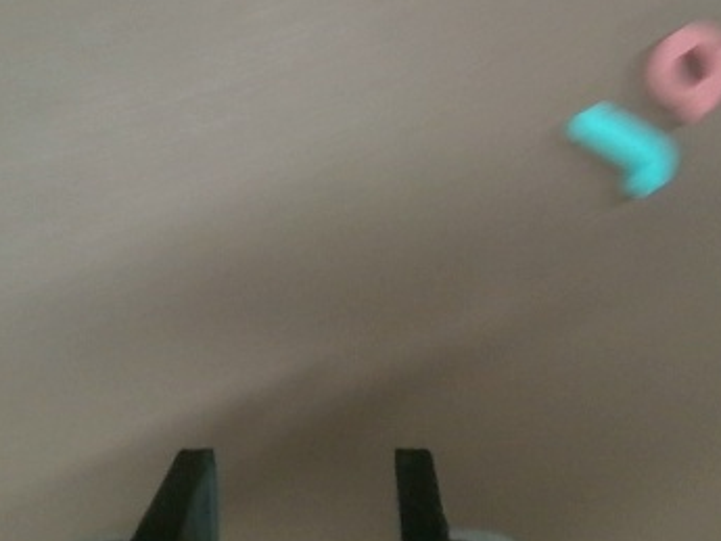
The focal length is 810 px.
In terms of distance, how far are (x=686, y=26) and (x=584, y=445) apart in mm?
135

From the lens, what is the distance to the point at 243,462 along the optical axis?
0.247m

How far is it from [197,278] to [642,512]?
156 millimetres

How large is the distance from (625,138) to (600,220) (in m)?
0.026

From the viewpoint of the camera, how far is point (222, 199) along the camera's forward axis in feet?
0.781

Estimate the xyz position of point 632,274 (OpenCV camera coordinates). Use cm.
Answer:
(8.5, 0.1, 25.5)

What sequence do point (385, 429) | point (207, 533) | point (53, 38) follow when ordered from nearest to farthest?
point (207, 533) < point (53, 38) < point (385, 429)

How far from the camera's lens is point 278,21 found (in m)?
0.235

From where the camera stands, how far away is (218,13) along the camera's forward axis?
232mm

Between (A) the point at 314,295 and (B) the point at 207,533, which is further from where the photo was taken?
(A) the point at 314,295

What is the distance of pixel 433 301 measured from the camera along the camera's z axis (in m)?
0.248

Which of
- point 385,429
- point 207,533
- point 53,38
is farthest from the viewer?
point 385,429

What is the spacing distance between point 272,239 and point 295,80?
48 millimetres

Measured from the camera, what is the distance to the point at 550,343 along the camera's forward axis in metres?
0.254

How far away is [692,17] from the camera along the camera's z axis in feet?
0.819

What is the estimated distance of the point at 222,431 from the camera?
0.245 meters

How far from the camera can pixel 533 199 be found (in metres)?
0.249

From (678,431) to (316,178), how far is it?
13.9 cm

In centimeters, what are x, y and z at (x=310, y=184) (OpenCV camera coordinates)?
(-1.5, -2.6, 24.1)

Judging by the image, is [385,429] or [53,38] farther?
[385,429]

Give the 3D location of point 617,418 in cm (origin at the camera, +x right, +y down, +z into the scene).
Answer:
(8.0, 4.6, 25.8)

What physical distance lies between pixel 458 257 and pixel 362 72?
6.3cm
